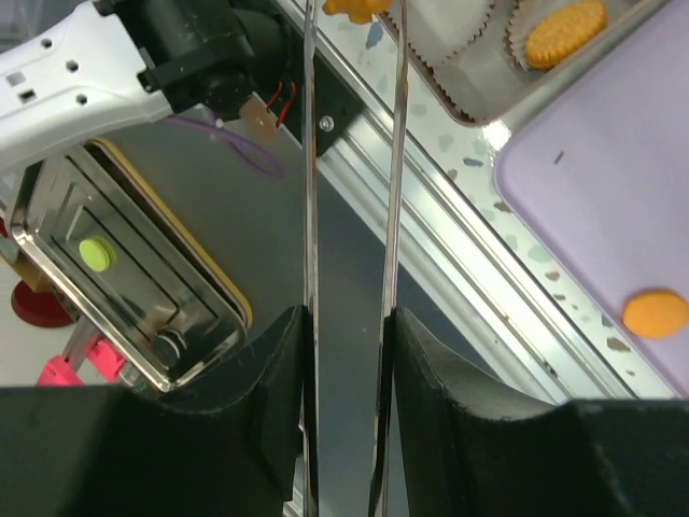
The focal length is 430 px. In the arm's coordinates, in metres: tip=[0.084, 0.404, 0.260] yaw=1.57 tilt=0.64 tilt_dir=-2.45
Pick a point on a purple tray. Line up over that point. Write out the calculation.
Purple tray: pixel (594, 175)
Where the gripper would land: (478, 184)
Offset right in the picture ≈ 0.083 m
Offset up in the picture ≈ 0.015 m
Picture right, in the arm's axes = (cos(yaw), sin(yaw)) = (cos(1.57), sin(1.57)) = (0.001, 1.000)
Picture up, in the arm's axes = (-sin(yaw), cos(yaw)) = (-1.000, 0.001)
Move = offset right · picture right + offset up · picture up = 0.083 · (0.001, 1.000) + 0.015 · (-1.000, 0.001) = (-0.015, 0.083) m
Goal = tip + move = (0.084, 0.404) + (-0.015, 0.083) = (0.069, 0.487) m
Length of the move = √((-0.015)² + 0.083²) = 0.084 m
Already lined up (within 0.02 m)? 0.084 ≥ 0.02, so no
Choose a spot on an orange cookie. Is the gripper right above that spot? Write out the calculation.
Orange cookie: pixel (657, 315)
Where the gripper would land: (478, 184)
Offset right in the picture ≈ 0.146 m
Offset up in the picture ≈ -0.087 m
Picture right, in the arm's axes = (cos(yaw), sin(yaw)) = (cos(1.57), sin(1.57)) = (0.001, 1.000)
Picture up, in the arm's axes = (-sin(yaw), cos(yaw)) = (-1.000, 0.001)
Move = offset right · picture right + offset up · picture up = 0.146 · (0.001, 1.000) + (-0.087) · (-1.000, 0.001) = (0.087, 0.146) m
Goal = tip + move = (0.084, 0.404) + (0.087, 0.146) = (0.171, 0.550) m
Length of the move = √(0.087² + 0.146²) = 0.170 m
Lined up (within 0.02 m)? 0.170 ≥ 0.02, so no
